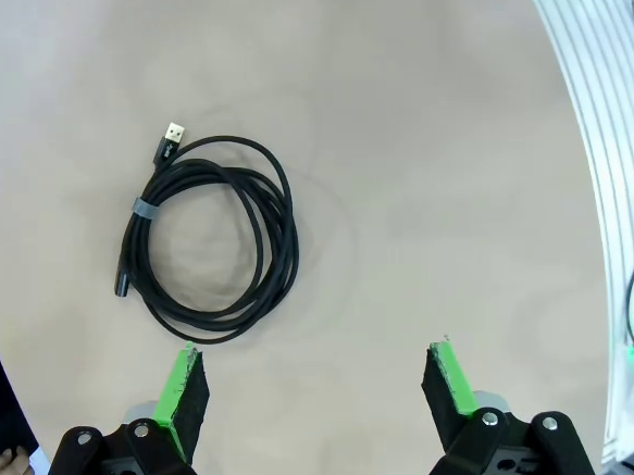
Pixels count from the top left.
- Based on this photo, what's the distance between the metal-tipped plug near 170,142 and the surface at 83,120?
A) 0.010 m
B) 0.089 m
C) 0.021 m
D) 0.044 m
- B)
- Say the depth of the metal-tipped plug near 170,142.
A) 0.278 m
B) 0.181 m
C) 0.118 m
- A)
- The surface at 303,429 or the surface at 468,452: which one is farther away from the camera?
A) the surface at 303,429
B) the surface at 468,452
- A)
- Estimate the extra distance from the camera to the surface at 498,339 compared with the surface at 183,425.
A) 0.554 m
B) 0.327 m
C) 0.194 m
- C)
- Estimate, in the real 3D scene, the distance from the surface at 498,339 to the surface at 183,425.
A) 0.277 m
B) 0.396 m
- A)
